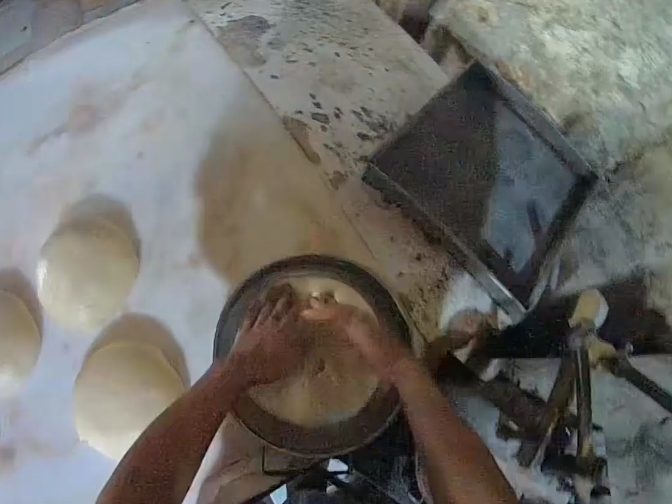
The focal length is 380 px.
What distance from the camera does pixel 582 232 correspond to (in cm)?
83.3

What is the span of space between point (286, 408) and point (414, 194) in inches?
18.30

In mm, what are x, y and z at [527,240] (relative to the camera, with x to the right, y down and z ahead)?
(416, -38, 750)

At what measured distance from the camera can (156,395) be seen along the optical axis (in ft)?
1.55

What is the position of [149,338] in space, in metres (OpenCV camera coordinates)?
(-0.273, 0.122, 0.498)

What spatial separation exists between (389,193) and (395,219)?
55 millimetres

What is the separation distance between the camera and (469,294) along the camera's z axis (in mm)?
715

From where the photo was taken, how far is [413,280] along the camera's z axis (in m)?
0.70

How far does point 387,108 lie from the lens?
2.638 ft

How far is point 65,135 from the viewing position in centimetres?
63.1

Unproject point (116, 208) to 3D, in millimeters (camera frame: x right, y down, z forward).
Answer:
(-390, -91, 604)

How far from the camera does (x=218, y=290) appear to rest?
58.8 cm

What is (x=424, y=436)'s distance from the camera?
411 millimetres

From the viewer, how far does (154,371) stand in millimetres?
481
